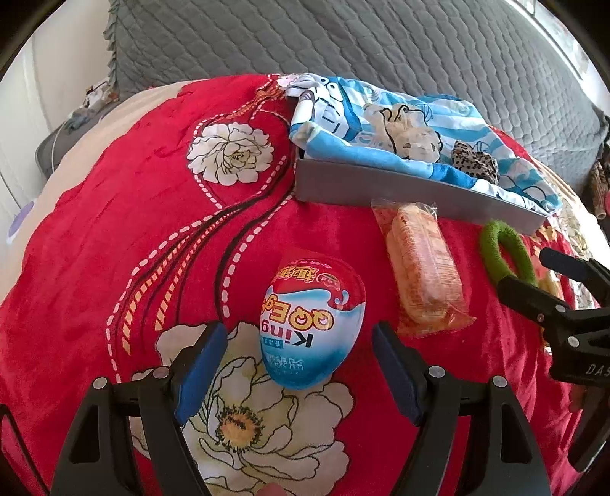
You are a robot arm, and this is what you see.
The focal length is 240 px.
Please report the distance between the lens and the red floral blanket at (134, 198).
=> ~148 mm
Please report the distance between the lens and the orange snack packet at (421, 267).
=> ~124 mm
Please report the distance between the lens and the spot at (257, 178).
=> ~197 mm
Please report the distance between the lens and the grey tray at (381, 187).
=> ~161 mm
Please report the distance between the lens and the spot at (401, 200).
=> ~170 mm
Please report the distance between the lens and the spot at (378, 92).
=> ~266 mm
